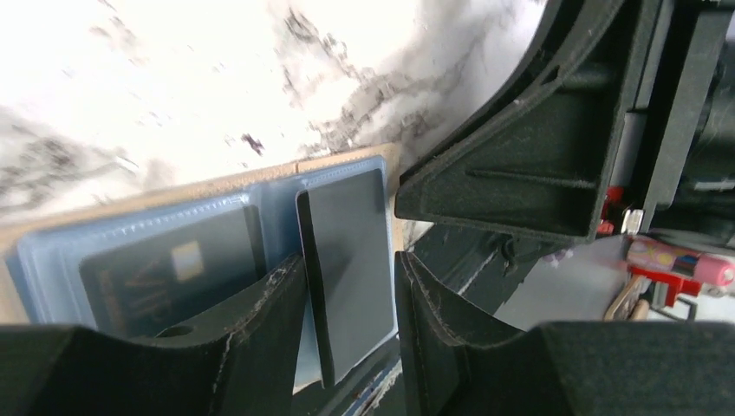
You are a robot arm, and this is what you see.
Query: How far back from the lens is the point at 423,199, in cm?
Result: around 16.5 cm
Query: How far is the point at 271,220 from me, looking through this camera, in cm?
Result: around 14.4 cm
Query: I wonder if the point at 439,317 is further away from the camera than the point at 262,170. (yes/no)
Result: no
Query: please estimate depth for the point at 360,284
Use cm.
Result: around 17.8 cm
